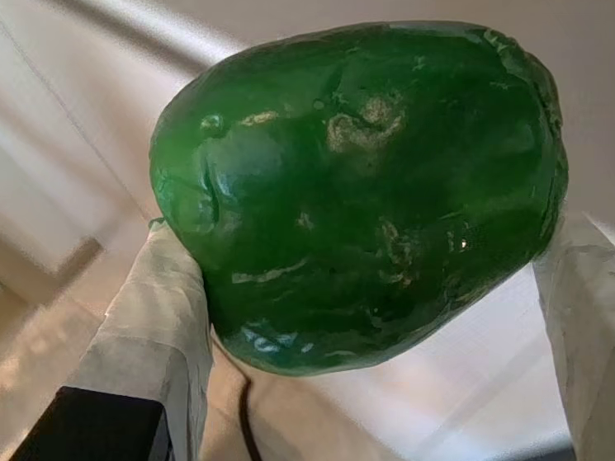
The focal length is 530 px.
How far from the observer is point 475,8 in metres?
0.247

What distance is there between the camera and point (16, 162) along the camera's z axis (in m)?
0.767

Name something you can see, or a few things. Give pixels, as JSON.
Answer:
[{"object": "bell pepper", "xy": [355, 196]}]

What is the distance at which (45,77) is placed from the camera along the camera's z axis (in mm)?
419

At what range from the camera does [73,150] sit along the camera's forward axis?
0.563m

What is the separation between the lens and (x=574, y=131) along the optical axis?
214 millimetres

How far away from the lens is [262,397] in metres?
1.270

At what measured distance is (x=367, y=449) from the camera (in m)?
1.193

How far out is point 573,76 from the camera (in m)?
0.224
